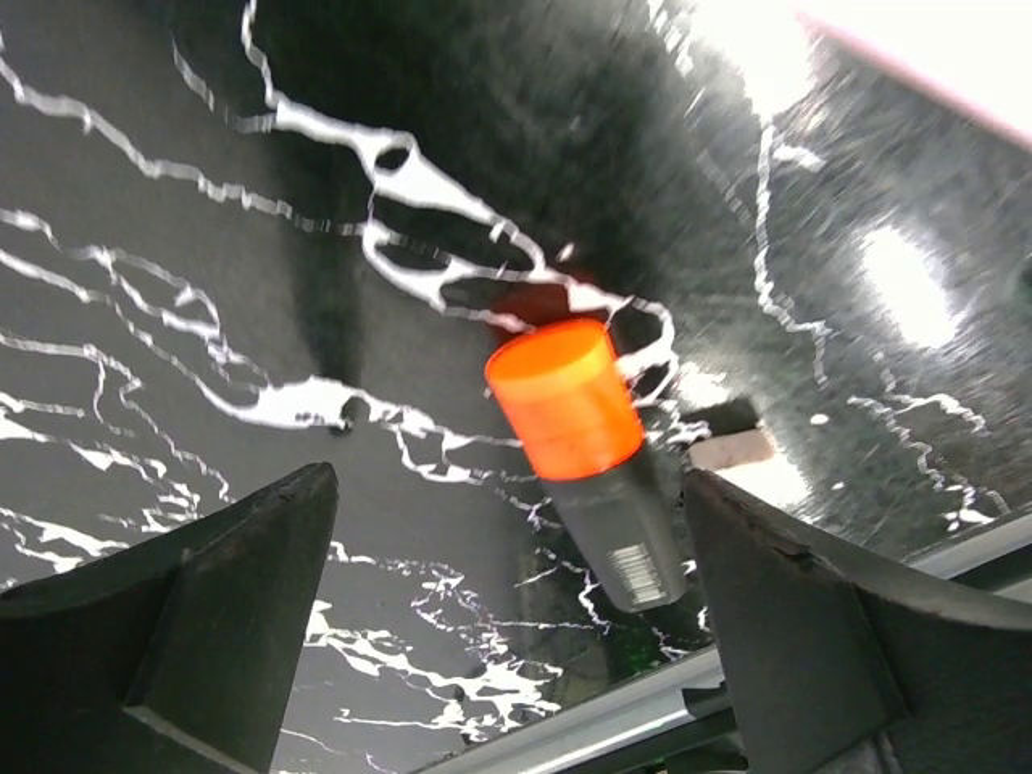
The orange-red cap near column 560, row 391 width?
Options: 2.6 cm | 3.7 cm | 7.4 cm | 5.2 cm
2.6 cm
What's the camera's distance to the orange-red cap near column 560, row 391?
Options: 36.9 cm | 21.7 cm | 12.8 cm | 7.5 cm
12.8 cm
